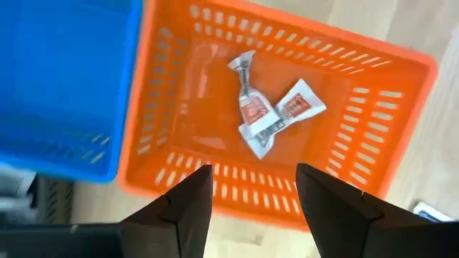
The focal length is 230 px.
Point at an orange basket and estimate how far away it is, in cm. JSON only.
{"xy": [370, 77], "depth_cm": 15.1}
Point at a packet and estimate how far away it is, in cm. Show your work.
Position in the image: (260, 117)
Edge pixels: (237, 57), (264, 129)
Apparent span = sqrt((264 - 237)**2 + (129 - 57)**2) = 77 px
True span ~ 5.4 cm
Depth = focal length * true span / apparent span = 230 * 5.4 / 77 = 16.1 cm
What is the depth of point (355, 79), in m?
0.165
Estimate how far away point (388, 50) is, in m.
0.116
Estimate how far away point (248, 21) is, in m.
0.125
